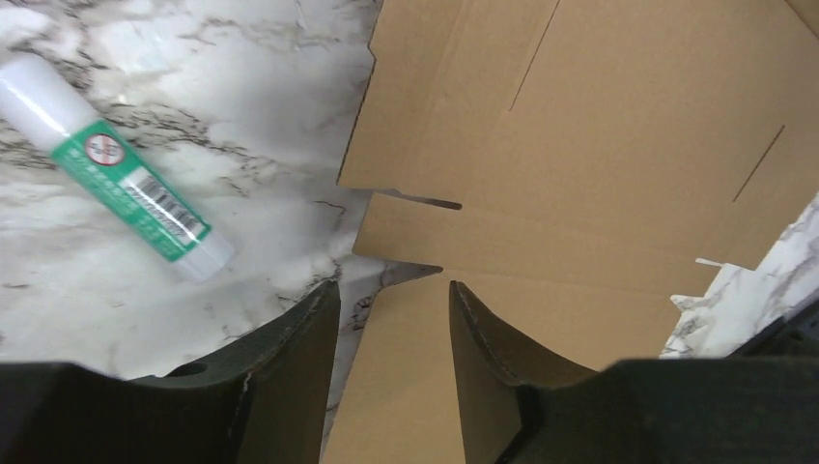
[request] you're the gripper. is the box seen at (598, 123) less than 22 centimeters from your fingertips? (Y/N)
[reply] Y
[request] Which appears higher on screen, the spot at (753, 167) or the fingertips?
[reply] the spot at (753, 167)
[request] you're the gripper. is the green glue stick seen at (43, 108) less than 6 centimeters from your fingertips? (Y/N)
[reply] N
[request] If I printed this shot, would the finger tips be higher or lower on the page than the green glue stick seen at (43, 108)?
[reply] lower
